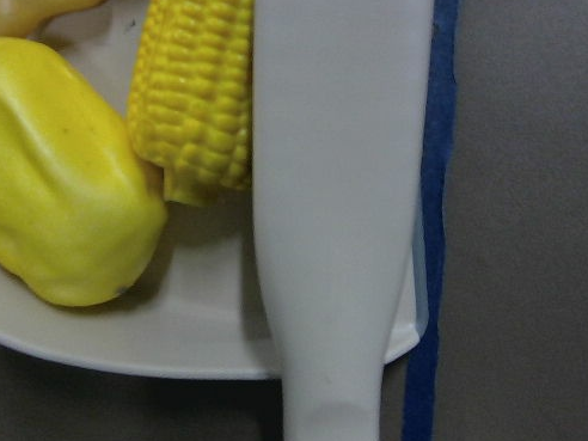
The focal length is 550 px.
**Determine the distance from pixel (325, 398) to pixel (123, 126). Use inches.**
4.0 in.

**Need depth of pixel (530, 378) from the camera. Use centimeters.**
17.8 cm.

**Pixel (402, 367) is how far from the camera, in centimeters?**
18.9 cm.

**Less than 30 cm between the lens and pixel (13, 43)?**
Yes.

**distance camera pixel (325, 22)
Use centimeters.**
11.8 cm.

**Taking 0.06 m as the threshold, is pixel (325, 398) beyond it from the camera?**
Yes.

